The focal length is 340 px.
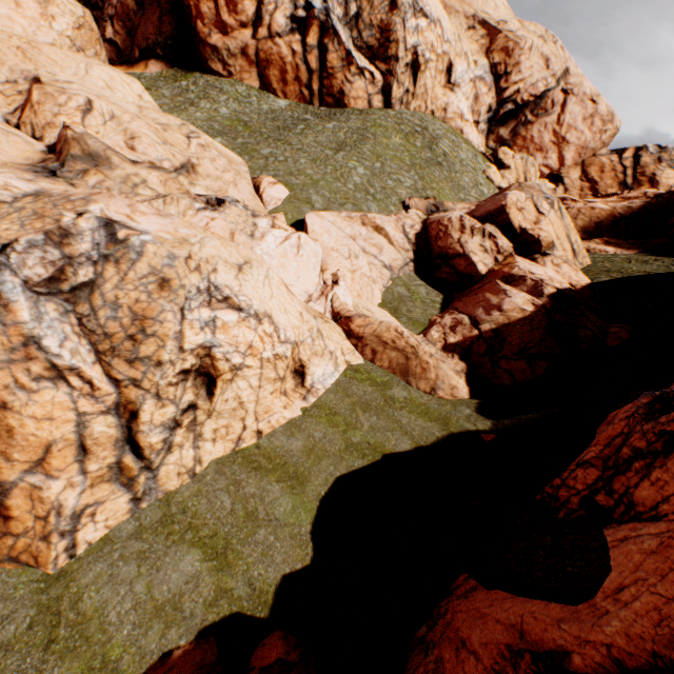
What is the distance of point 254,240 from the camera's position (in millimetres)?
16391

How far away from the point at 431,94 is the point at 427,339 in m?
44.1

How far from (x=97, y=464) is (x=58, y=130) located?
1978 centimetres

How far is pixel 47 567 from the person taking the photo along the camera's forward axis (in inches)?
355

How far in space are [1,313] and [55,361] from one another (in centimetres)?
157

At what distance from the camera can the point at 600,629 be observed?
19.5 ft

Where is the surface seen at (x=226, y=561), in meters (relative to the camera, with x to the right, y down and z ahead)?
(-3.16, 6.46, 9.69)

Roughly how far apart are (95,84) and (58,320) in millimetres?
25658

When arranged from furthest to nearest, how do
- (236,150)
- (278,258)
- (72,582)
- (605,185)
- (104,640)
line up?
(605,185)
(236,150)
(278,258)
(72,582)
(104,640)

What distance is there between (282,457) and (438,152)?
39877mm

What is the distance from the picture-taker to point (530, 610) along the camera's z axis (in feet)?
23.1

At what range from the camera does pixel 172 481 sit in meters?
11.0

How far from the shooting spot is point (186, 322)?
1008cm

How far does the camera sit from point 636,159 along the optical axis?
55.2m

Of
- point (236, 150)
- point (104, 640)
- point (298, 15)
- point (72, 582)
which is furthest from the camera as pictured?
point (298, 15)

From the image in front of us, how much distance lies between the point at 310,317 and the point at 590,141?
69.5 m

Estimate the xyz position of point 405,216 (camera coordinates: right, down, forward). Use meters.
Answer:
(5.40, -9.43, 26.36)

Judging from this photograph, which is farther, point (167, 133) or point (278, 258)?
point (167, 133)

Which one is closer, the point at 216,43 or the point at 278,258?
the point at 278,258

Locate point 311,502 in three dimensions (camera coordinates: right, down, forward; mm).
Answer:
(-864, 5552, 11281)

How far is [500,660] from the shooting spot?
658cm

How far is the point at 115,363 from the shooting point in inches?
373

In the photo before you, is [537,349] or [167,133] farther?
[167,133]
